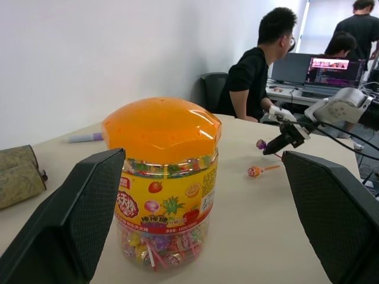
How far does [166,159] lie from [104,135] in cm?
7.6

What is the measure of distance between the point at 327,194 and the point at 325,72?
1.691 m

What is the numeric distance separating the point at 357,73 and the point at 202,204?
1576 mm

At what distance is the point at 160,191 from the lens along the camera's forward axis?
209mm

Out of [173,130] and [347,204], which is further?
[173,130]

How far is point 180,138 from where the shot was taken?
20.0cm

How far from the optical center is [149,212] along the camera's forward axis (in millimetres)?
219

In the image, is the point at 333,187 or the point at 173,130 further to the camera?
the point at 173,130

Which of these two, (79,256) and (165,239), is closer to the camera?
(79,256)

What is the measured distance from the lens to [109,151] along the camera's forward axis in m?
0.095

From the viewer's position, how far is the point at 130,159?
0.205 m

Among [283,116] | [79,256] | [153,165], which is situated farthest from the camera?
[283,116]

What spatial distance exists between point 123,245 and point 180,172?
0.433ft

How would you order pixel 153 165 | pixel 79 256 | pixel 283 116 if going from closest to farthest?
pixel 79 256 < pixel 153 165 < pixel 283 116

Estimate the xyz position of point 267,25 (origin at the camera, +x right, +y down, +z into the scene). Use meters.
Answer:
(0.370, -0.555, 1.093)

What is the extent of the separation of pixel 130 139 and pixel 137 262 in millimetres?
151

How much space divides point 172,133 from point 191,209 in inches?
3.12

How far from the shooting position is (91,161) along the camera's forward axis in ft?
0.256

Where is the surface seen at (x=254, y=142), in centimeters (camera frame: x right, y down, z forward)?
(16.4, 0.0, 59.2)

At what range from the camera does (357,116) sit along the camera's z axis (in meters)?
0.415

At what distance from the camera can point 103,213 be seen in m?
0.076

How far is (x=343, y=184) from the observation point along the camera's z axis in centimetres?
6.7

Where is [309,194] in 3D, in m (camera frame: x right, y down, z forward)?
(0.042, 0.018, 0.081)
